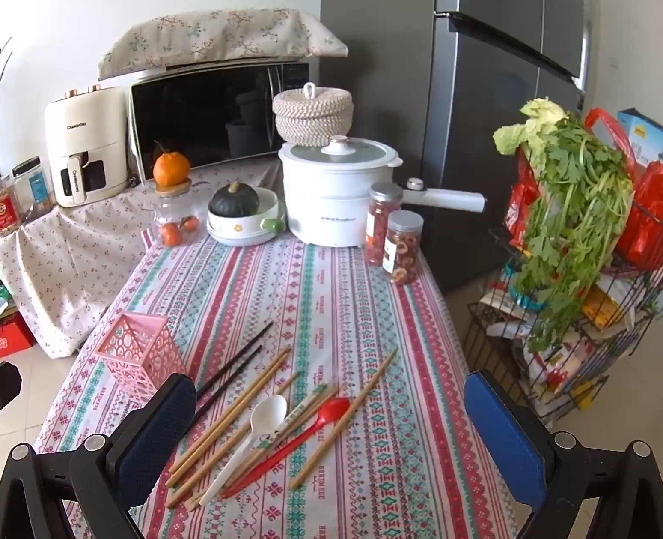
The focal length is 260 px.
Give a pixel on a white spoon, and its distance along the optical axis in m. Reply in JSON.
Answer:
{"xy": [254, 435], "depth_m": 0.320}

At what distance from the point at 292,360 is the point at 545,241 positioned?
0.350 metres

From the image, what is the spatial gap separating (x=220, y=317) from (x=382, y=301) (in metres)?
0.266

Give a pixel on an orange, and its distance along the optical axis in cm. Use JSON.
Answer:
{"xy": [172, 170], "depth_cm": 57.7}

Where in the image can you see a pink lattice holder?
[138, 357]

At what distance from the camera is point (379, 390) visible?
14.94 inches

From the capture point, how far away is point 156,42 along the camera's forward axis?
1.556 ft

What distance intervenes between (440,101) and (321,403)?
0.659 meters

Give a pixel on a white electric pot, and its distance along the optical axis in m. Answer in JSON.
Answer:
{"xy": [335, 194], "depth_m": 0.561}

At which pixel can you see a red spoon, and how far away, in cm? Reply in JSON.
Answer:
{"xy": [305, 435], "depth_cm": 32.5}

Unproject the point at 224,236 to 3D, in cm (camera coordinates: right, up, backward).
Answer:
(-21.8, 6.8, -61.7)

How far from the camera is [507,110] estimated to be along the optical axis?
2.323 ft

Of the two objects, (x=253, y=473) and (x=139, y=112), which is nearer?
(x=253, y=473)

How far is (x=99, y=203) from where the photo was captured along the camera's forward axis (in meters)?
0.649

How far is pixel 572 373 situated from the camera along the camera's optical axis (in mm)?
385

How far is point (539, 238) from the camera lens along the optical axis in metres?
0.284

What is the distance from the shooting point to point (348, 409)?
35.1cm

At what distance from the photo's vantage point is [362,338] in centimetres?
45.7

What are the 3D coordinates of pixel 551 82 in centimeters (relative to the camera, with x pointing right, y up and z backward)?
(75.8, 65.4, -75.3)

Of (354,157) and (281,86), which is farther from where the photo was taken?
(281,86)

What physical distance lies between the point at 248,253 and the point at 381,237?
26.5 centimetres

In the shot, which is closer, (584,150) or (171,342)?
(584,150)

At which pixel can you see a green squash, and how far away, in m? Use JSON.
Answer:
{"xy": [233, 201], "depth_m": 0.610}
